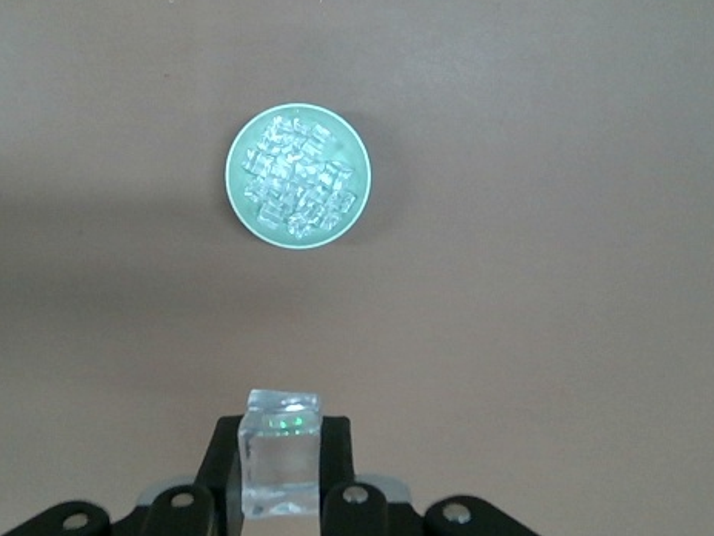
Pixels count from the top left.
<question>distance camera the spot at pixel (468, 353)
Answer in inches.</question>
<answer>25.6</answer>
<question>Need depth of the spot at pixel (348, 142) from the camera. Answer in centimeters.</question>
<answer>56.4</answer>
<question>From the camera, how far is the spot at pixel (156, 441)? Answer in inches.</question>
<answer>26.2</answer>
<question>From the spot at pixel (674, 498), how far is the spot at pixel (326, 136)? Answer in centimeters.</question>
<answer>56.0</answer>
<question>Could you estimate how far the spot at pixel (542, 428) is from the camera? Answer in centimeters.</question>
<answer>67.5</answer>
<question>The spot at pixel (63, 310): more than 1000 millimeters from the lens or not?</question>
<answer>No</answer>
